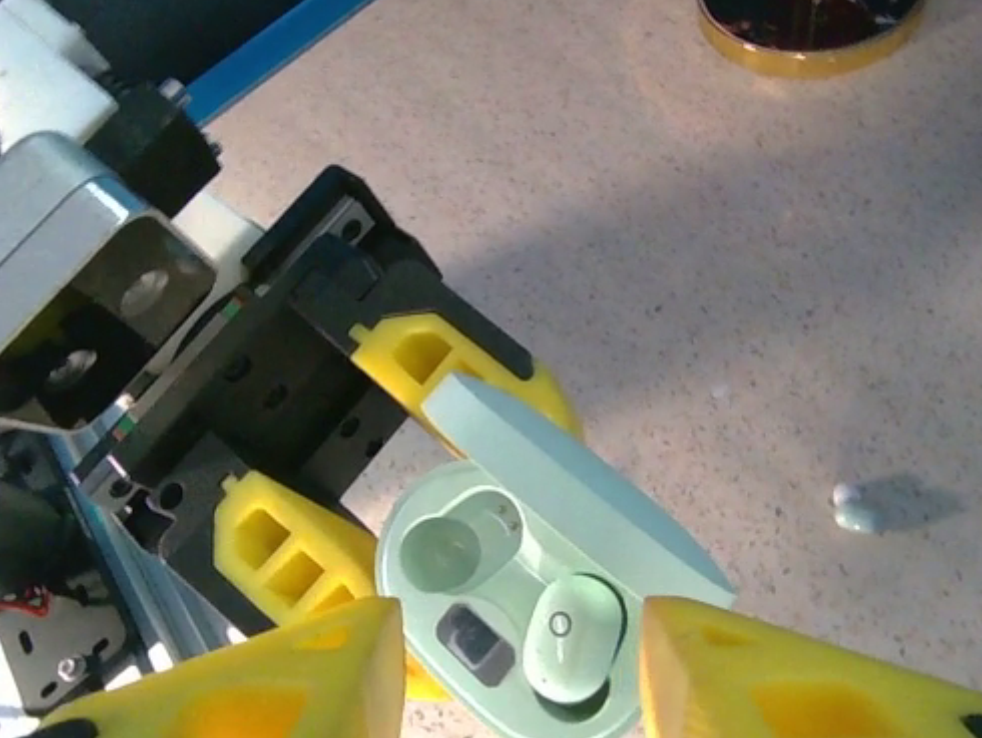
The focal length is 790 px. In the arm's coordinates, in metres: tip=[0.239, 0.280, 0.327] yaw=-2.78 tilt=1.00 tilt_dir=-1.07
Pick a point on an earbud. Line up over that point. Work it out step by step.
Earbud: at (576, 628)
Where the gripper would land: (579, 684)
Error right in the picture ≈ 0.000 m
Error up in the picture ≈ 0.009 m
Picture right, in the arm's axes = (cos(yaw), sin(yaw)) = (cos(-2.78), sin(-2.78)) = (-0.935, -0.354)
Picture up, in the arm's axes = (-sin(yaw), cos(yaw)) = (0.354, -0.935)
Move = error right * picture right + error up * picture up = 0.000 * (-0.935, -0.354) + 0.009 * (0.354, -0.935) = (0.003, -0.008) m
Goal = tip + move = (0.239, 0.280) + (0.003, -0.008) = (0.242, 0.272) m
Length of the move = sqrt(0.003^2 + (-0.008)^2) = 0.009 m
Lined up before moving (within 0.02 m)? 0.009 < 0.02, so yes
